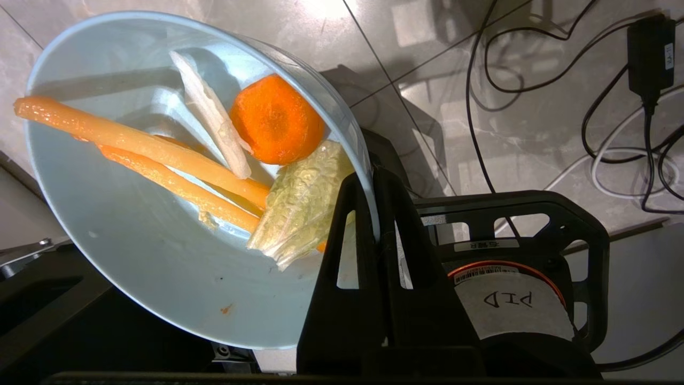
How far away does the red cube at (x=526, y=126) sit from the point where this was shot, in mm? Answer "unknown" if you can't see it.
unknown
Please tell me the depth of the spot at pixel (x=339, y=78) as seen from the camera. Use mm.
~674 mm
